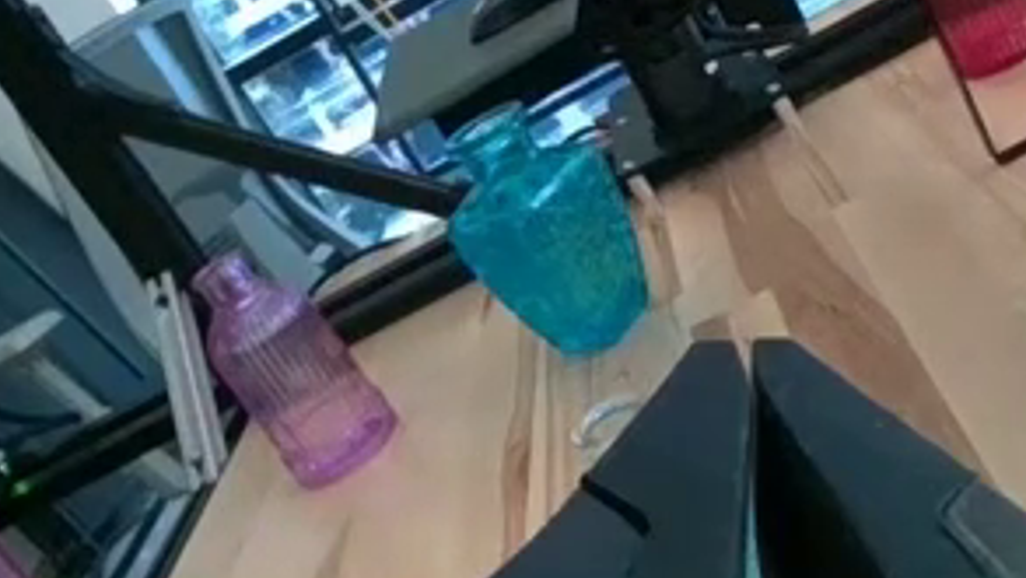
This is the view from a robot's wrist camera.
> Measure longest side of the teal-blue vase at pixel <541, 222>. [centimeters]
13.1 cm
> What width must the gripper clear to close on the teal-blue vase at pixel <541, 222> in centimeters?
8.6 cm
> How far does the teal-blue vase at pixel <541, 222> lie from the point of view of this shot in centimeters?
55.6 cm
